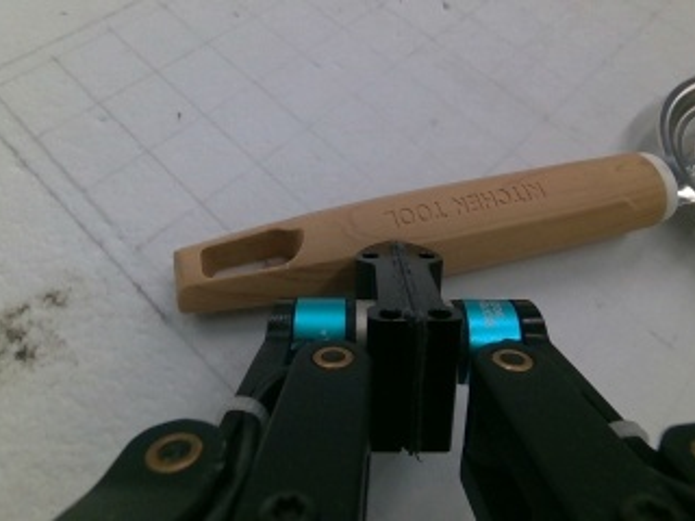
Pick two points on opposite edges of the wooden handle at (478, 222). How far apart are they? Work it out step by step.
True size ≈ 13.3 cm
Edges: (176, 280), (673, 186)
Apparent size = √((673 − 176)² + (280 − 186)²) = 506 px
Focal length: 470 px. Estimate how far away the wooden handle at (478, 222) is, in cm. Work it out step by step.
Distance = focal length × true size / apparent size = 470 × 13.3 / 506 = 12.4 cm
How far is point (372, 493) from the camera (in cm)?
10.0
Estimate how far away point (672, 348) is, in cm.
12.1
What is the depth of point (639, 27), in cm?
17.7
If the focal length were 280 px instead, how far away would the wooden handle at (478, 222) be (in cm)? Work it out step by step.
Distance = focal length × true size / apparent size = 280 × 13.3 / 506 = 7.4 cm
